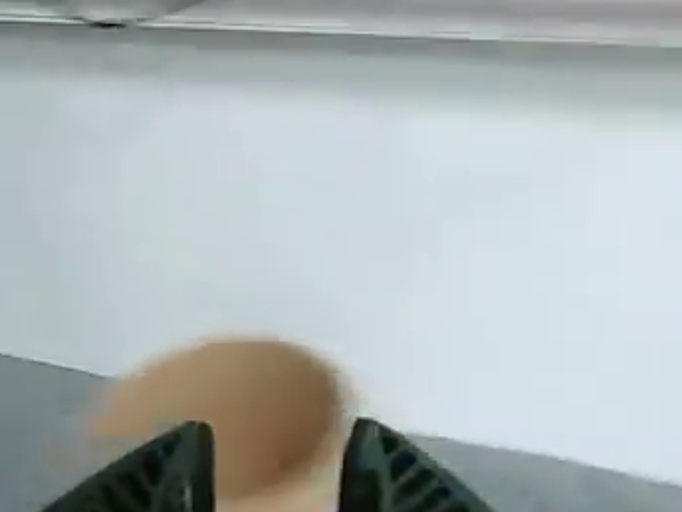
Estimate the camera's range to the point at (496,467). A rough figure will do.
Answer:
Its depth is about 19 in.
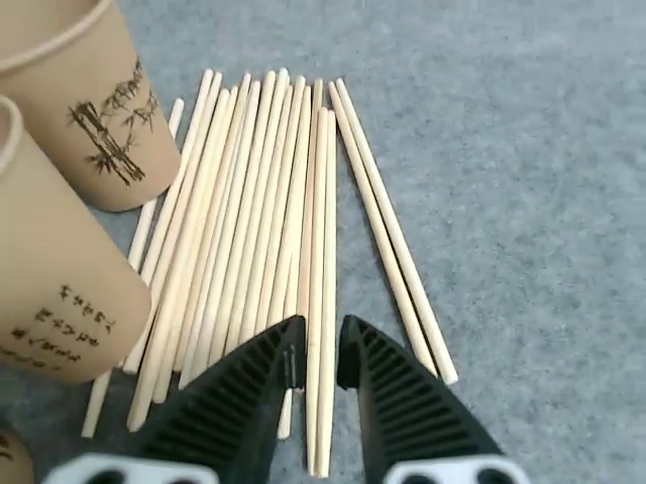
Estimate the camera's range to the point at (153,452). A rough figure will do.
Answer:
Its depth is about 3 in.
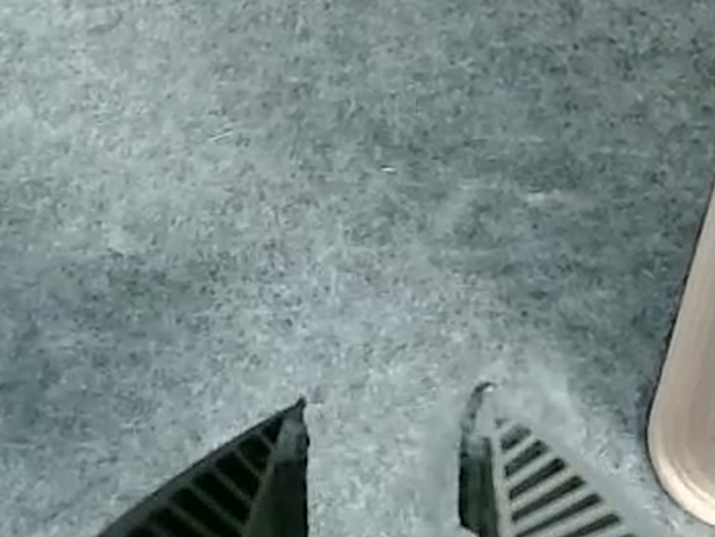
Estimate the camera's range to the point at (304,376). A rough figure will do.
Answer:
Its depth is about 8 in.
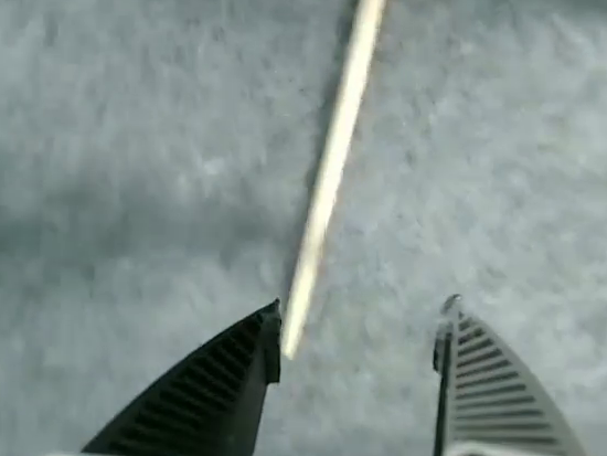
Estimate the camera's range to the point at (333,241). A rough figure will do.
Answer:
Its depth is about 6 in.
